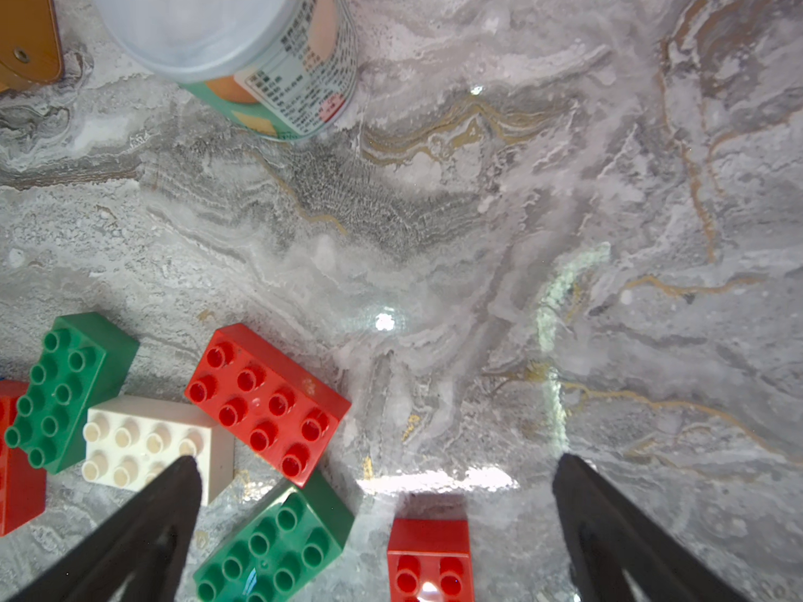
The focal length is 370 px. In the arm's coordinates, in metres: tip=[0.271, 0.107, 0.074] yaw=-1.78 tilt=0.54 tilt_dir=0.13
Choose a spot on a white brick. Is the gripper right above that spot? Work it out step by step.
White brick: pixel (139, 432)
Where the gripper would land: (405, 401)
Gap right in the picture ≈ -0.116 m
Gap up in the picture ≈ -0.014 m
Picture right, in the arm's axes = (cos(yaw), sin(yaw)) = (cos(-1.78), sin(-1.78)) = (-0.208, -0.978)
Picture up, in the arm's axes = (-sin(yaw), cos(yaw)) = (0.978, -0.208)
Move = gap right × picture right + gap up × picture up = -0.116 × (-0.208, -0.978) + (-0.014) × (0.978, -0.208) = (0.010, 0.116) m
New position = tip + move = (0.271, 0.107) + (0.010, 0.116) = (0.281, 0.223) m
Length of the move = √(0.010² + 0.116²) = 0.116 m
Lined up (within 0.02 m)? 0.116 ≥ 0.02, so no
